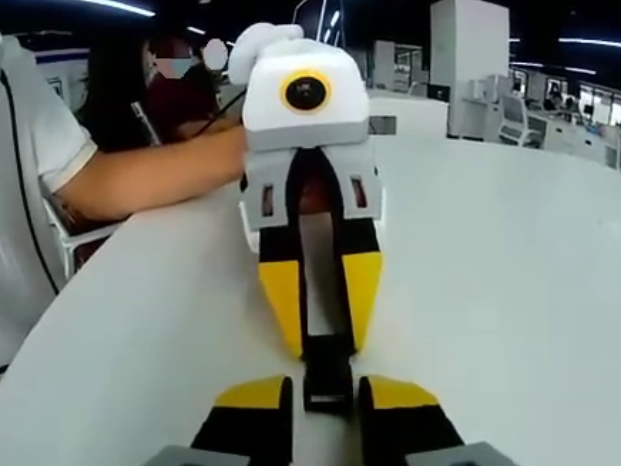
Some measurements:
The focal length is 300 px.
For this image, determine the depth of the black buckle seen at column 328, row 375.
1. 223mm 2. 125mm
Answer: 2. 125mm
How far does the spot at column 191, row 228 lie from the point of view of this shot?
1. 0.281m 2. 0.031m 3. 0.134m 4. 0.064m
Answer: 1. 0.281m
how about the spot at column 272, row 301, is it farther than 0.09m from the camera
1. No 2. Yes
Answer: 2. Yes
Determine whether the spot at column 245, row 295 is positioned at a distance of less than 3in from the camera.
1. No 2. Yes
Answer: 1. No
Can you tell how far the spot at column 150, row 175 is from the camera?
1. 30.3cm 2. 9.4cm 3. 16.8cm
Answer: 1. 30.3cm
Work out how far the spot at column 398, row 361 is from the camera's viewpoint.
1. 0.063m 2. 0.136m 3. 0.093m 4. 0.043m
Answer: 2. 0.136m
